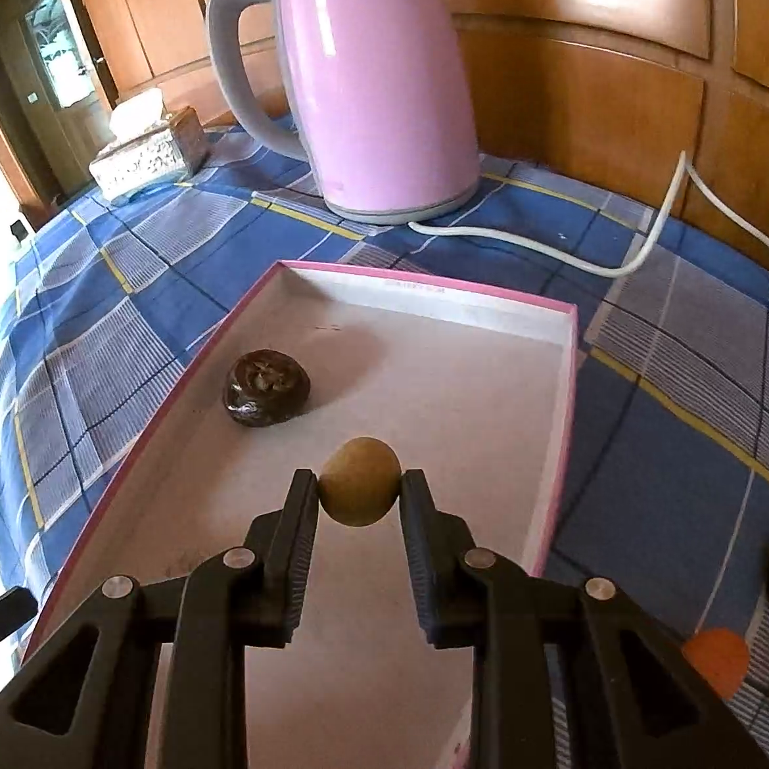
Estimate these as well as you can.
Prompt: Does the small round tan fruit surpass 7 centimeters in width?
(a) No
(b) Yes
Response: (a)

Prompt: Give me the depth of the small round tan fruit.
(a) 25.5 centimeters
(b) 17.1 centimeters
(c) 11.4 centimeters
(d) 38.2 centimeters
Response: (c)

